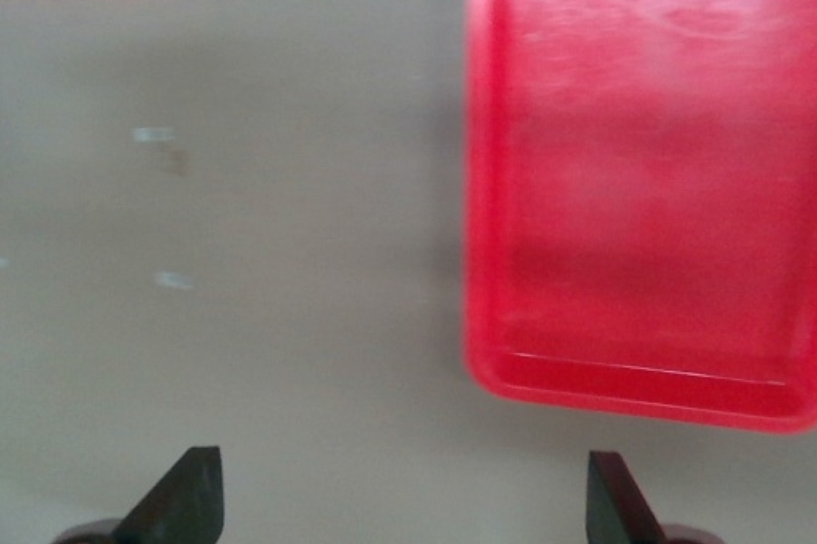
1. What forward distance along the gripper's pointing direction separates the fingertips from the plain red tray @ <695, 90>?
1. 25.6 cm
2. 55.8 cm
1
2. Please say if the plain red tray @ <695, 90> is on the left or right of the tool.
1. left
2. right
2
